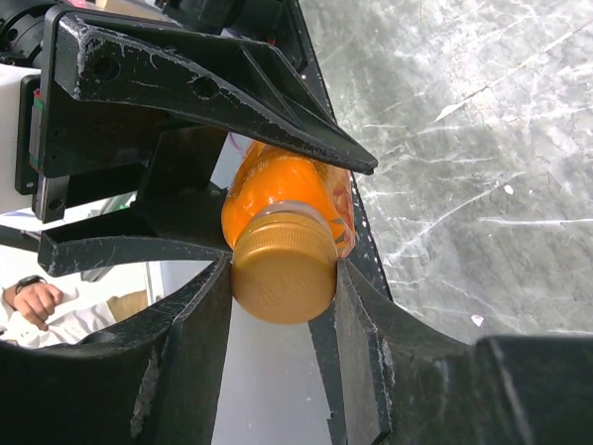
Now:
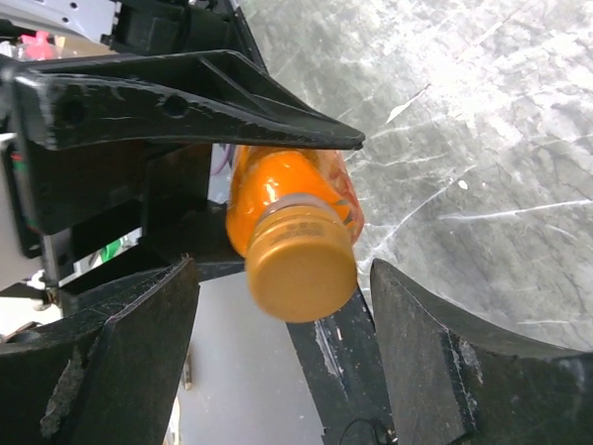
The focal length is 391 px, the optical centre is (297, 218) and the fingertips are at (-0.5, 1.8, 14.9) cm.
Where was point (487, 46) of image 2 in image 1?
[553, 54]
